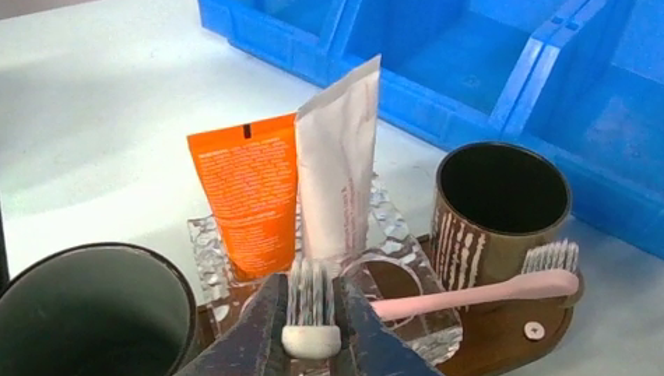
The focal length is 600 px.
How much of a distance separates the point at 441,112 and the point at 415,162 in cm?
5.0

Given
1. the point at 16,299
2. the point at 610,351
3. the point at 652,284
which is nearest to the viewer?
the point at 16,299

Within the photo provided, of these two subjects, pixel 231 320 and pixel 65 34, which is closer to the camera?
pixel 231 320

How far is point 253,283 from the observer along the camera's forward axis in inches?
10.87

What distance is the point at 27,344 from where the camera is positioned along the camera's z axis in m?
0.265

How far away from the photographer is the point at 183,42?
1.944ft

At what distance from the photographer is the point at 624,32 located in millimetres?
551

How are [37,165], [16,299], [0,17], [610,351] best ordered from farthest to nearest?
1. [0,17]
2. [37,165]
3. [610,351]
4. [16,299]

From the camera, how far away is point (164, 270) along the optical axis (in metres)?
0.263

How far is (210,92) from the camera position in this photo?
1.760 feet

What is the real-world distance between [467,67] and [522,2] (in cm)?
10.2

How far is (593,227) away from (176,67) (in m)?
0.382

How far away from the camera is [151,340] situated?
0.302m

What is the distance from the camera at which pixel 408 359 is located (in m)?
0.091

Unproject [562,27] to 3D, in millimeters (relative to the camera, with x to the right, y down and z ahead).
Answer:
(155, -108, 416)

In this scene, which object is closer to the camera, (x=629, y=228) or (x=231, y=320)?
(x=231, y=320)

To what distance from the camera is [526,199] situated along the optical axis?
326 mm

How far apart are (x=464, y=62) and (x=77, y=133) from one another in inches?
13.86

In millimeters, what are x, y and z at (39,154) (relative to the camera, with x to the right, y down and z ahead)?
(-237, -27, 480)

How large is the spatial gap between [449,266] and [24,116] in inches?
15.49

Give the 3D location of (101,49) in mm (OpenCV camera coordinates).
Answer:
(-225, -134, 583)

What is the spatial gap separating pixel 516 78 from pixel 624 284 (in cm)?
15.4
